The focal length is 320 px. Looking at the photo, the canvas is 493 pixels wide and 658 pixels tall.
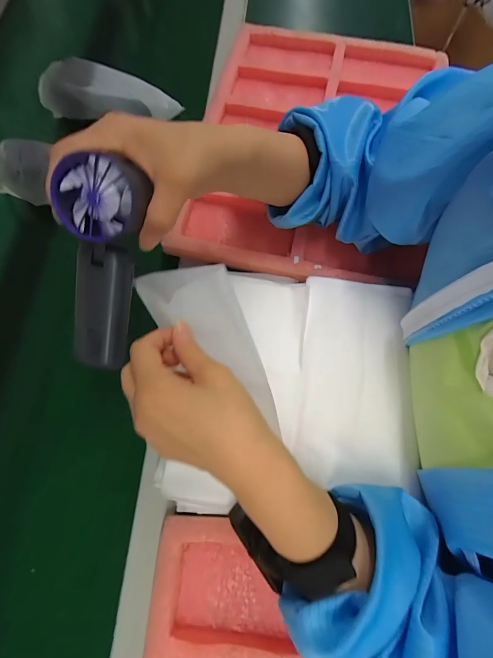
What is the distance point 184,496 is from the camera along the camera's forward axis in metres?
0.295

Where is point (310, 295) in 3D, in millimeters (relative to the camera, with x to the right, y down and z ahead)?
(68, -36, 344)

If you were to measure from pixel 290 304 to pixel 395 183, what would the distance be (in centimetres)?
14.3

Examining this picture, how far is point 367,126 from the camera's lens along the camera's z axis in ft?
1.068

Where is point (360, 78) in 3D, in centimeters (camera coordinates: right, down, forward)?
(18.7, -41.3, 53.2)

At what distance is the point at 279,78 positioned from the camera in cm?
49.2

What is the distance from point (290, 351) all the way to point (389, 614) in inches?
8.10

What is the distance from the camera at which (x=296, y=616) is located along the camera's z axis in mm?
214

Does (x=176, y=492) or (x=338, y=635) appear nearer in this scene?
(x=338, y=635)

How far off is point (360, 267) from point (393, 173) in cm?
14.4

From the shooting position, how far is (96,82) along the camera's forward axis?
0.451 m

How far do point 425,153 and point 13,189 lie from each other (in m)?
0.478

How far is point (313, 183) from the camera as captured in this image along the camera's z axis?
317 mm

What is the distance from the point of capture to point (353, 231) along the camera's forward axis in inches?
14.05

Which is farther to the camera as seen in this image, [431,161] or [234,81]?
[234,81]

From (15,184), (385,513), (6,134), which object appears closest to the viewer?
(385,513)

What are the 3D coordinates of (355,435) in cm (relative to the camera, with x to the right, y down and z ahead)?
(10.5, 10.2, 31.1)

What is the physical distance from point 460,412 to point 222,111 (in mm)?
485

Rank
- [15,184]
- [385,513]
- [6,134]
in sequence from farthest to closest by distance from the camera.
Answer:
[6,134] → [15,184] → [385,513]

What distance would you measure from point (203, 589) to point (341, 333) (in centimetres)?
27.4

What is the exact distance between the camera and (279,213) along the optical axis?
1.176 ft

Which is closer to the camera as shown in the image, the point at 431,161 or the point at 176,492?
the point at 431,161

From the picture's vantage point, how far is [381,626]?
0.640ft
